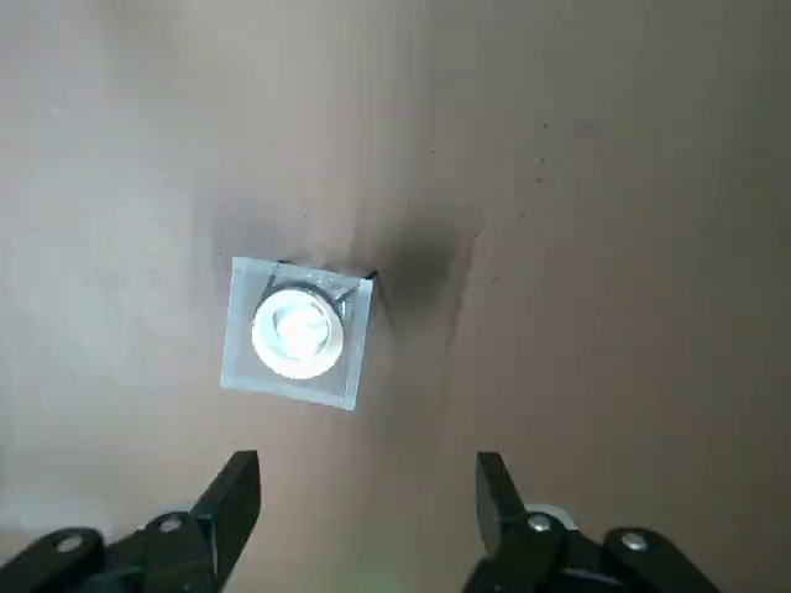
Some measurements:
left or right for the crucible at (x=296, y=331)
left
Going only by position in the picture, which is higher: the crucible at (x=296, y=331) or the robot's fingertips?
the crucible at (x=296, y=331)
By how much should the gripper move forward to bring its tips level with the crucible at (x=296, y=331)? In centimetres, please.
27.2
